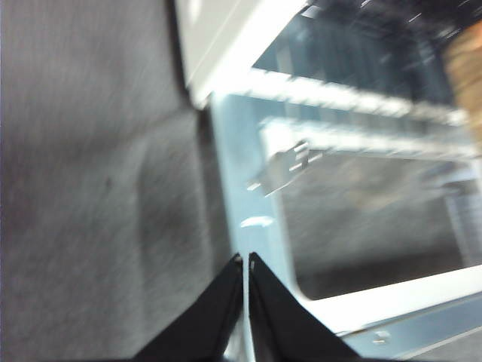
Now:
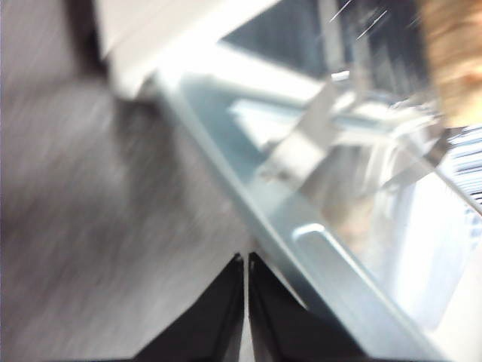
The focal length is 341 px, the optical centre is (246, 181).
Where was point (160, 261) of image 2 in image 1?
hidden
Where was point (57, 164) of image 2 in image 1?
[182, 158]
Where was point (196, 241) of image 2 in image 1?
hidden
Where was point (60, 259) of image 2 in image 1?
[182, 213]
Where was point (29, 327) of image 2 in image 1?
[162, 249]
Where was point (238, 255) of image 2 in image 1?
on the gripper
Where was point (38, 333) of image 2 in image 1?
[167, 254]
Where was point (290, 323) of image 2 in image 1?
on the gripper
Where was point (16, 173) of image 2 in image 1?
[160, 162]
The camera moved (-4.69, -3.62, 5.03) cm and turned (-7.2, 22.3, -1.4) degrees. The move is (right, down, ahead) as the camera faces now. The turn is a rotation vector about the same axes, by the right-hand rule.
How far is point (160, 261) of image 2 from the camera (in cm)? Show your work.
In image 1: hidden, so can't triangulate
Estimated depth ≈ 16.3 cm
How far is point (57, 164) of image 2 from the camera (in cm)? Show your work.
In image 1: (182, 158)
Lens distortion: small
With the camera's turn undone = (182, 158) rotated by (7.2, -22.3, 1.4) degrees = (23, 102)
Parallax in y = 102 − 164 = -62 px
Pixels from centre = 102 − 181 = -79 px
Depth = (focal length × move down − pixels from centre × move ahead) ÷ parallax = (341 × (-3.62) − (-79) × 5.03) ÷ (-62) = (-1234.42 − (-397.37)) ÷ (-62) = -837.05 ÷ (-62) = 13.5 cm
